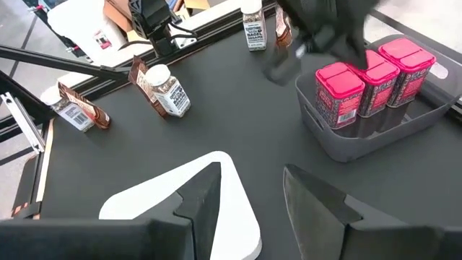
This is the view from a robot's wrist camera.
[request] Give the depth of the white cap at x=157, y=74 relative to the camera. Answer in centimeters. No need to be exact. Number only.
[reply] 42
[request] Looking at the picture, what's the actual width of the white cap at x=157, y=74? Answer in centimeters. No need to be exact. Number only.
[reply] 4
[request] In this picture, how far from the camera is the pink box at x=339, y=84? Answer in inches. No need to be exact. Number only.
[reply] 13
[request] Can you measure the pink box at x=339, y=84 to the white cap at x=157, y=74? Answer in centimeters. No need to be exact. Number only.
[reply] 31
